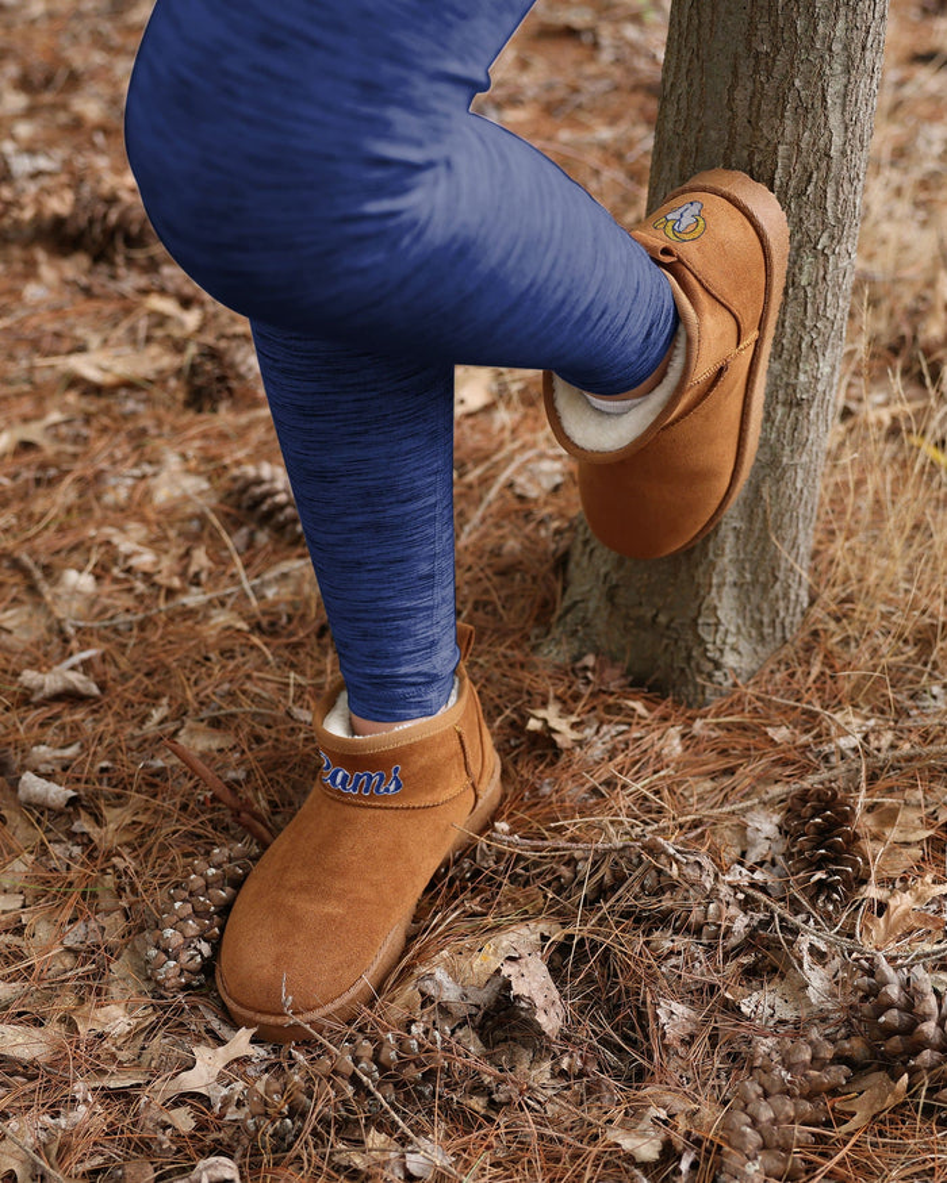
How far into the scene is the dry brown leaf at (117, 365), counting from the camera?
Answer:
1.505 m
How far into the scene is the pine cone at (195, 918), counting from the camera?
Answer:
0.935 m
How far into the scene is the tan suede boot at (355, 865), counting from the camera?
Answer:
0.926 m
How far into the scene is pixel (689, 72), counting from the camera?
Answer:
0.923 m
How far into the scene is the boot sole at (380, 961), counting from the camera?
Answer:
0.914 m
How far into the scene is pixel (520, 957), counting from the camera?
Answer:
0.905 m
